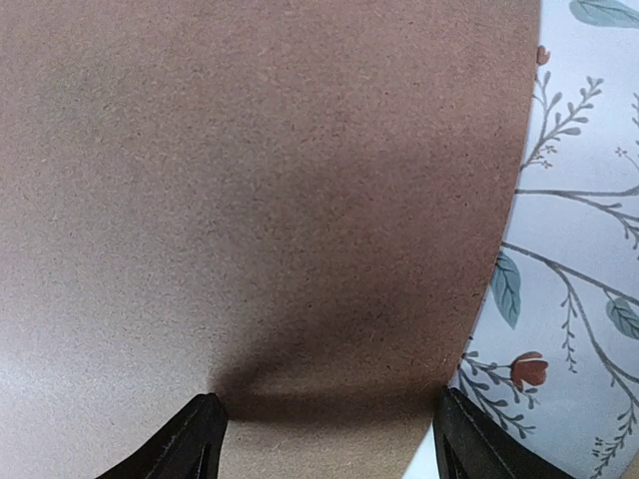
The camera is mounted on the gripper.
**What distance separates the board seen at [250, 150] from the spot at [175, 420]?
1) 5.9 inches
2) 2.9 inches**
2)

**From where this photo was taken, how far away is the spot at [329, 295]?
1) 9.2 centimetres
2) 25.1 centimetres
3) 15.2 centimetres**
1)

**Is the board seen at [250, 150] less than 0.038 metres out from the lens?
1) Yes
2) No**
2)

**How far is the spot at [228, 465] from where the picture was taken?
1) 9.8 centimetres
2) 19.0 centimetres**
1)

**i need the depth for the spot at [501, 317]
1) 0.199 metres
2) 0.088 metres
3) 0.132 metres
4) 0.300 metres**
2)

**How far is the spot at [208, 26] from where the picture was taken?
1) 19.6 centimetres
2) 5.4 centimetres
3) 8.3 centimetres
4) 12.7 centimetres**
3)

